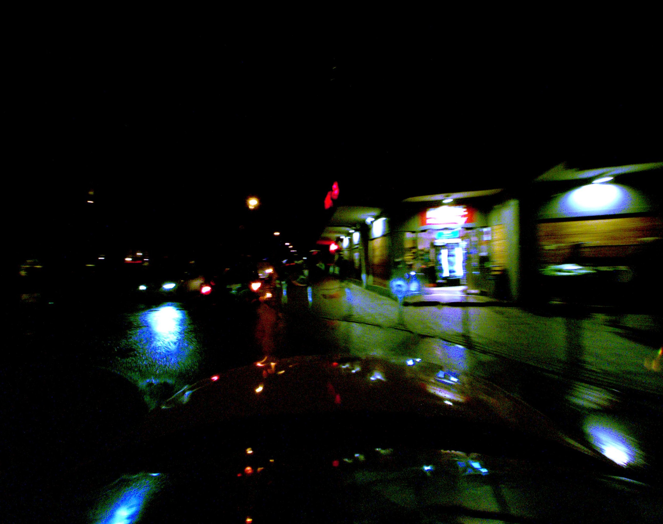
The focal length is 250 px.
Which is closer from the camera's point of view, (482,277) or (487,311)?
(487,311)

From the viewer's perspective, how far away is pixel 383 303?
840cm

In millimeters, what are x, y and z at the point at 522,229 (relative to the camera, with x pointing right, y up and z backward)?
(5291, 870, -7047)

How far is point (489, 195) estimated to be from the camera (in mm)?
8279

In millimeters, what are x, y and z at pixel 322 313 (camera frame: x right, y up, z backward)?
(-417, -1658, -7854)

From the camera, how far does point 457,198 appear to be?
8.51 m

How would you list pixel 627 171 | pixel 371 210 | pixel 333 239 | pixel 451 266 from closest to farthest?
pixel 627 171, pixel 371 210, pixel 451 266, pixel 333 239

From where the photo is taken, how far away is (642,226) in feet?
20.8

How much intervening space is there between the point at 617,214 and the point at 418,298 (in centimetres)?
558

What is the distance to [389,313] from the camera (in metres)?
7.15

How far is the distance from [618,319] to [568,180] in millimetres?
3796

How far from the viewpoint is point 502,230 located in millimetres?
7821

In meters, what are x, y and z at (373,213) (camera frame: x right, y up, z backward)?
(1.55, 1.90, -10.23)

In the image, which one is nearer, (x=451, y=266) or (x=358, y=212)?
(x=358, y=212)

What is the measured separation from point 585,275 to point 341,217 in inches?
326

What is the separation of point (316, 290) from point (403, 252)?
19.5 feet

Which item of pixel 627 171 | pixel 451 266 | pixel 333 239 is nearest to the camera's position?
pixel 627 171

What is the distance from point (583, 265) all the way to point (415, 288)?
177 inches

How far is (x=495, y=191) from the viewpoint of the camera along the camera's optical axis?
25.7 ft

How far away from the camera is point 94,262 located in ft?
50.0

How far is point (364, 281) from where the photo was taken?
1326cm

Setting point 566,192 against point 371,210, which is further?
point 371,210

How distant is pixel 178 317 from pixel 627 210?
1279cm
